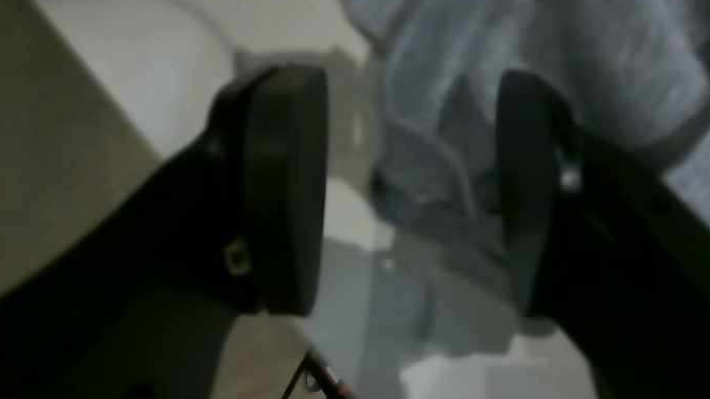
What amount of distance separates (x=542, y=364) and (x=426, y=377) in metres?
0.039

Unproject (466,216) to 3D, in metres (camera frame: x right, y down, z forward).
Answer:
(0.035, 0.005, 0.177)

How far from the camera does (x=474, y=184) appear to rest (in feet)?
0.567

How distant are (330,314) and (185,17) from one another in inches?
4.39

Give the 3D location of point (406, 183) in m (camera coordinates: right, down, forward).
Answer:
(0.017, -0.005, 0.180)

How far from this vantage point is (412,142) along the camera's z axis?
17.6 centimetres

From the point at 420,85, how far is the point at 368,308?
7.7 cm

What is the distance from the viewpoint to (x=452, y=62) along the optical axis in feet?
0.550

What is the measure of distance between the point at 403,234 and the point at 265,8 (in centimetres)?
8.5

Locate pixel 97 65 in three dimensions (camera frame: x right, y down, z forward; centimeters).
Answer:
(-8.9, -4.7, 20.3)

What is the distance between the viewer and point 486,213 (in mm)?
174

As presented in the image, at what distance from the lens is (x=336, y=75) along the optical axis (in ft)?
0.588

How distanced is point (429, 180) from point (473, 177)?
0.046 feet

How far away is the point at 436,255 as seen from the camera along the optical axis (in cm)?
18.4

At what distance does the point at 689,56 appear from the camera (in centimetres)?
14.4

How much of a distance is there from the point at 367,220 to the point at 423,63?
0.054 m

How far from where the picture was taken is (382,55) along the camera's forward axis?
0.173 meters

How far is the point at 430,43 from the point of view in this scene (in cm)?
16.6
